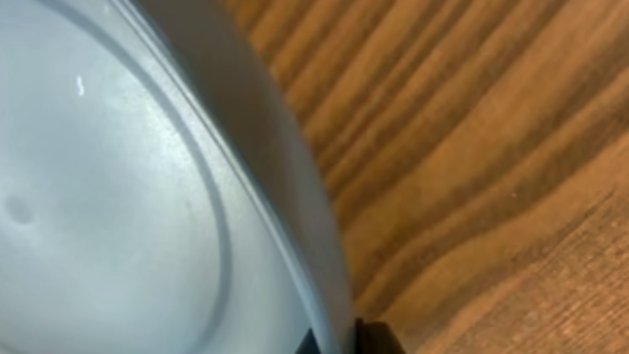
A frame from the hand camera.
Seen from the camera, the spot at pixel (x=512, y=4) lies at a depth of 12.4 cm.
In camera coordinates, the spot at pixel (x=62, y=327) has a depth of 13.5 cm.
distance from the spot at pixel (x=578, y=142) to the spot at pixel (x=92, y=298) is roughly 11.9 cm
The camera is separated from the spot at pixel (x=123, y=325) by 12.8 cm.
The spot at pixel (x=519, y=114) is at a depth of 13.4 cm.
In this image, the depth of the spot at pixel (x=92, y=298) is roughly 12.8 cm.
From the spot at pixel (x=123, y=325) to the spot at pixel (x=519, y=114) it is 10.5 cm.
